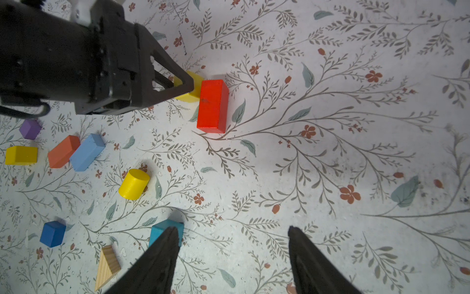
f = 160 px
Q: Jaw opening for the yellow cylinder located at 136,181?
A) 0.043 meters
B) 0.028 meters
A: B
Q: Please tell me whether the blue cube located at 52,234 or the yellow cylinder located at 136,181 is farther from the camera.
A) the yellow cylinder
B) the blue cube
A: B
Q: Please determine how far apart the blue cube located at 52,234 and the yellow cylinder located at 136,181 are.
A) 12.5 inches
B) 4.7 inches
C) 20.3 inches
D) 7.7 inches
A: D
